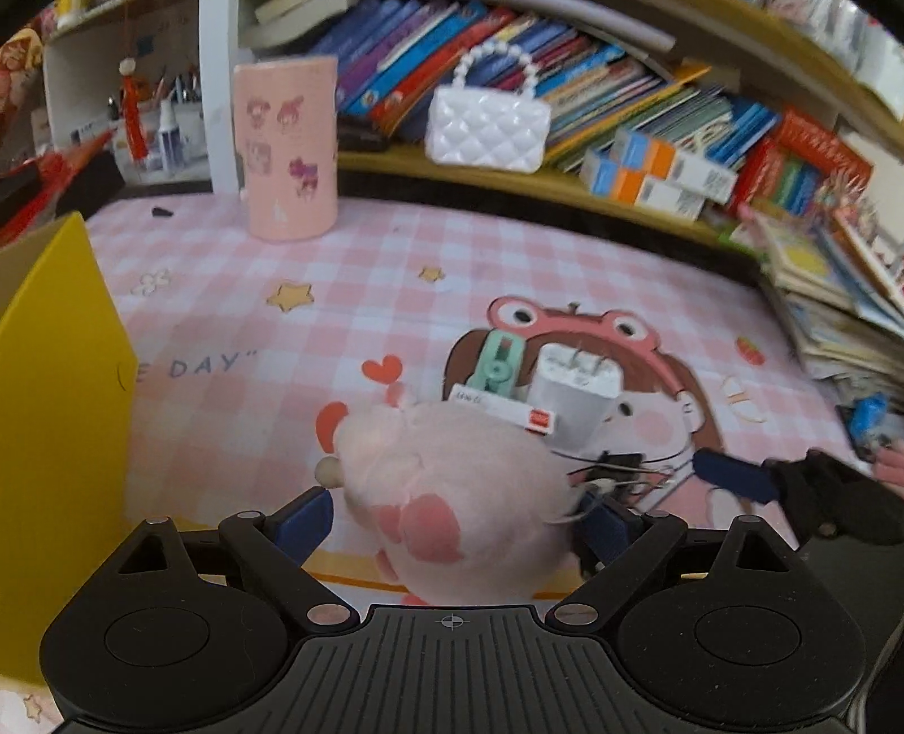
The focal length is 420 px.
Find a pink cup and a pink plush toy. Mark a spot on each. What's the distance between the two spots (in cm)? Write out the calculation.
Pink cup: at (283, 100), depth: about 24.3 cm
Pink plush toy: at (459, 493), depth: about 11.3 cm
Gap across the image: about 27.7 cm
Depth gap = 24.3 - 11.3 = 13.0 cm
Distance = sqrt(gap across the image^2 + depth gap^2) = sqrt(27.7^2 + 13.0^2) = 30.6 cm
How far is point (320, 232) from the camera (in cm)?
34.7
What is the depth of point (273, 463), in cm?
20.1
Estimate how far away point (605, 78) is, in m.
0.36
